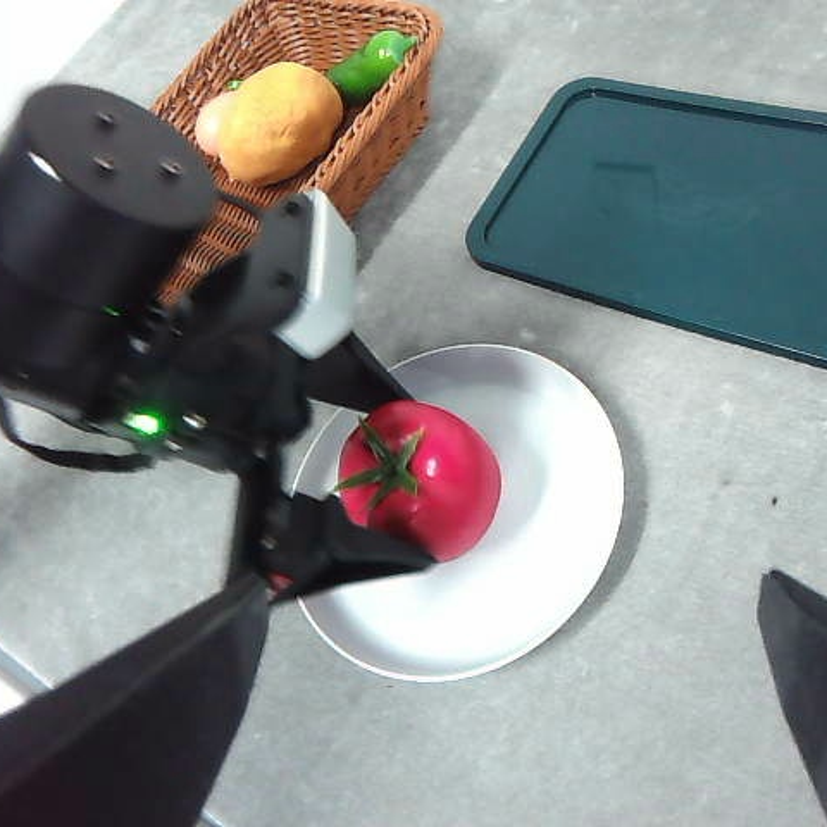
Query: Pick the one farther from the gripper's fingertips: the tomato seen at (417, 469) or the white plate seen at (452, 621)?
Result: the white plate
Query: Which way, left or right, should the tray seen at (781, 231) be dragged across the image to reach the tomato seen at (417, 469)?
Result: left
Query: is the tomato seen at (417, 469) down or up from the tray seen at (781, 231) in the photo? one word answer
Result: down
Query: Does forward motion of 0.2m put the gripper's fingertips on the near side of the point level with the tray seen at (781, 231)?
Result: yes
